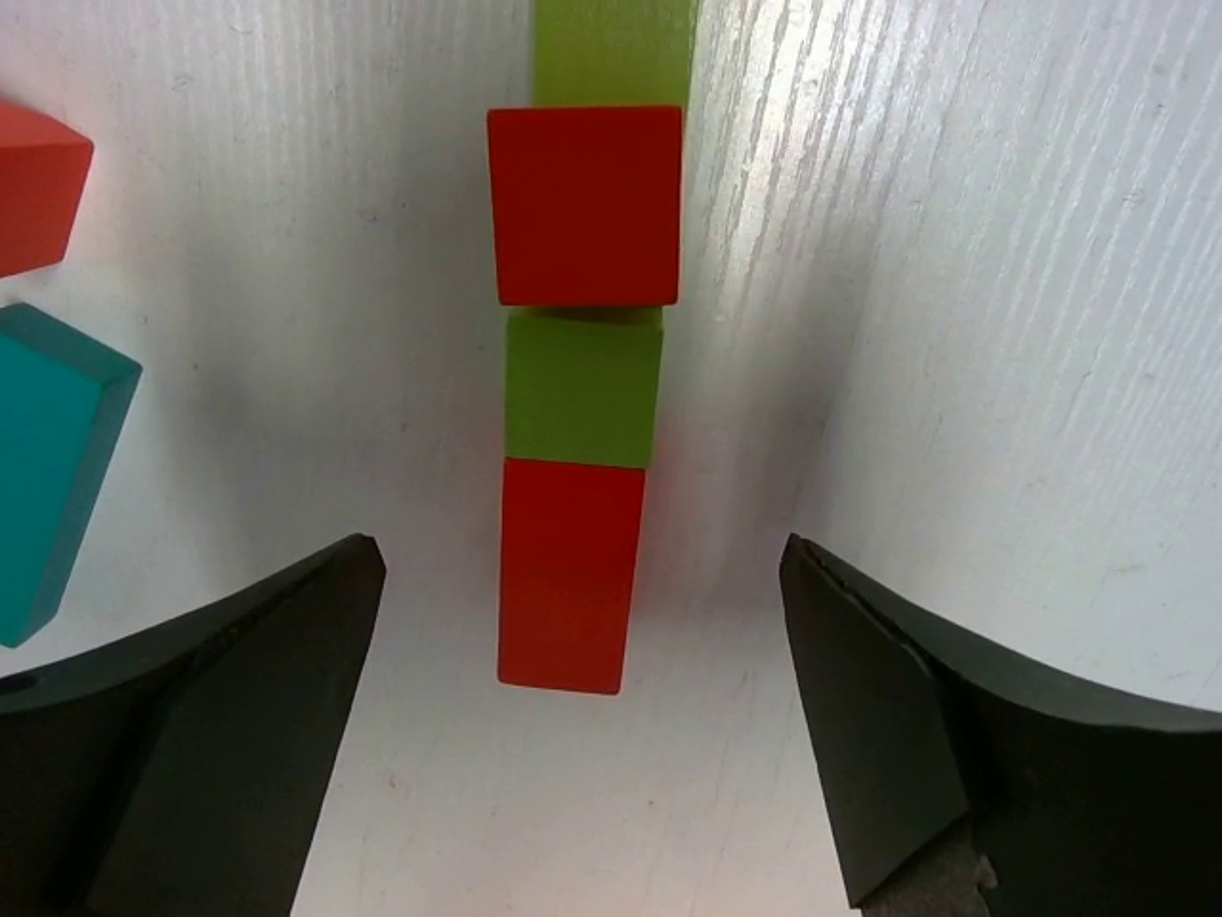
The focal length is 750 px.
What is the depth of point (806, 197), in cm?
13.0
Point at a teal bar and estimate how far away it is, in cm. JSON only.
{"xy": [65, 386], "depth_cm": 14.0}
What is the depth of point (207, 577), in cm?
17.2
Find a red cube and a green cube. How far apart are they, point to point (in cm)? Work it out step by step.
Red cube: pixel (587, 180), depth ~ 9.6 cm
Green cube: pixel (583, 367), depth ~ 11.9 cm
Gap across the image ~ 2.1 cm
Depth gap = 11.9 - 9.6 = 2.3 cm
Straight-line distance = sqrt(gap across the image**2 + depth gap**2) = sqrt(2.1**2 + 2.3**2) = 3.1 cm
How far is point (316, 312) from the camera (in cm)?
14.4
